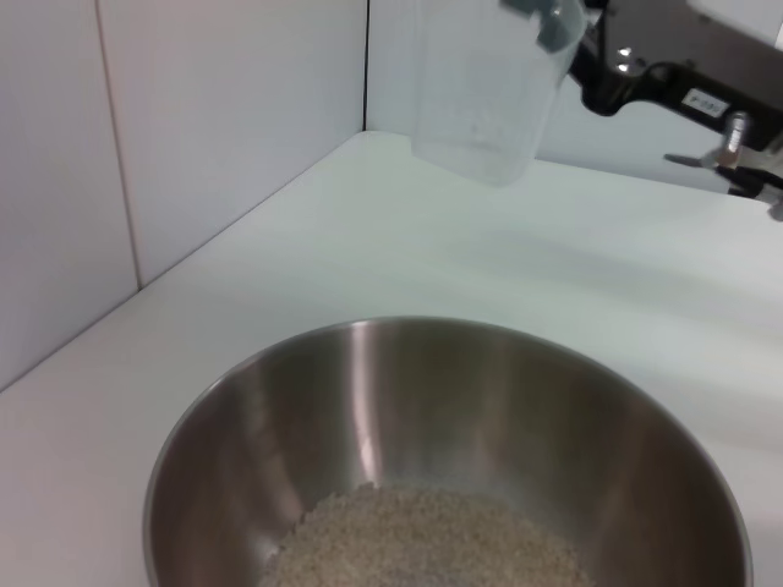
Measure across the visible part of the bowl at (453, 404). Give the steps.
Physical span: about 21.6 cm
Edges: (162, 452), (705, 452)
Apparent span = 705 - 162 = 543 px
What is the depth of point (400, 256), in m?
0.609
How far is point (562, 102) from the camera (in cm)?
75.5
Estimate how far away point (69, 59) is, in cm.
42.8
